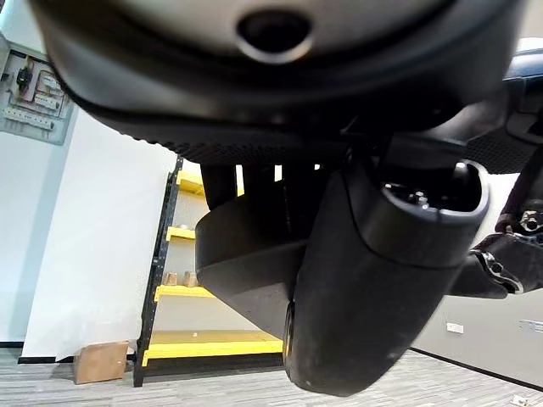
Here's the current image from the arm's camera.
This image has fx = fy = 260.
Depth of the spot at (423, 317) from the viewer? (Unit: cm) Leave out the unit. 6.8
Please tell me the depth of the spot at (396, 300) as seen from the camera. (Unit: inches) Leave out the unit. 2.6
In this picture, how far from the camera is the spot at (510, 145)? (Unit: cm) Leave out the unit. 12.1
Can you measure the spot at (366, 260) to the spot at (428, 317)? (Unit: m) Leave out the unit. 0.027
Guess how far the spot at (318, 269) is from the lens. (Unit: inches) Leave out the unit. 2.8
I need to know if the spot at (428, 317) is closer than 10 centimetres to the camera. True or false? true
